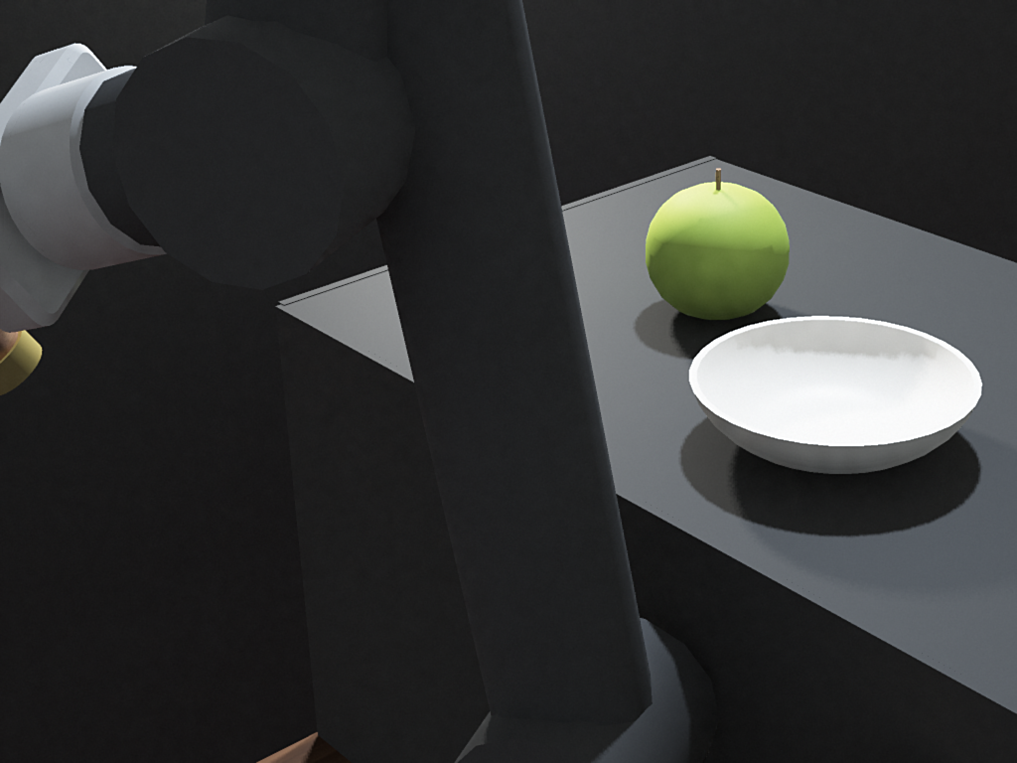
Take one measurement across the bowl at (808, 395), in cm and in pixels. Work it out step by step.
Real size ≈ 11.6 cm
Opposite edges: (695, 395), (979, 395)
Size in the image = 979 − 695 = 284 px
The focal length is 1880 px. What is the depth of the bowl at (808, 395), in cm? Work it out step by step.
Depth = focal length × real size ÷ size in the image = 1880 × 11.6 ÷ 284 = 76.8 cm
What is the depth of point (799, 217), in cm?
103.3
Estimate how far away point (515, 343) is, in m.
0.64
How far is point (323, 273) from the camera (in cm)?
122.1
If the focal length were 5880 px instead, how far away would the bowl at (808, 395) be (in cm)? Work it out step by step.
Depth = focal length × real size ÷ size in the image = 5880 × 11.6 ÷ 284 = 240.2 cm
